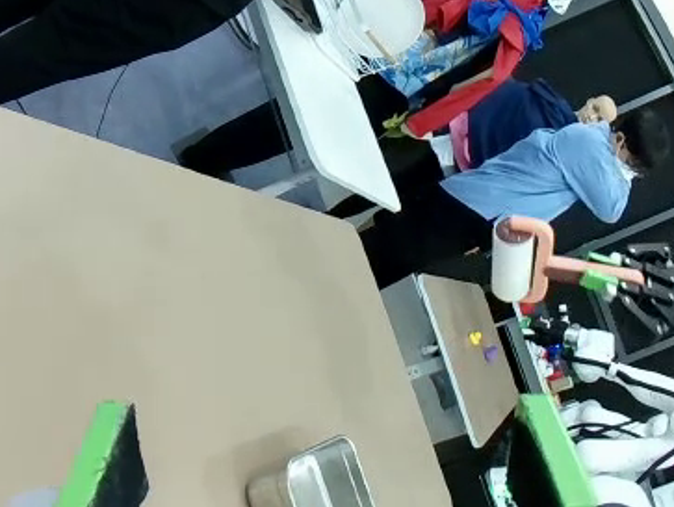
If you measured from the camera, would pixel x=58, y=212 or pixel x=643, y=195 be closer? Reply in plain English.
Pixel x=58, y=212 is nearer.
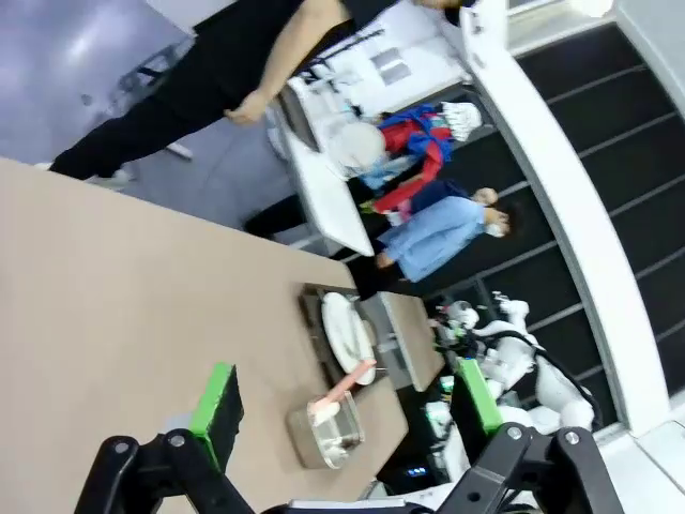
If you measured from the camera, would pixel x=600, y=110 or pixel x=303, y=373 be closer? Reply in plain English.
Pixel x=303, y=373 is nearer.
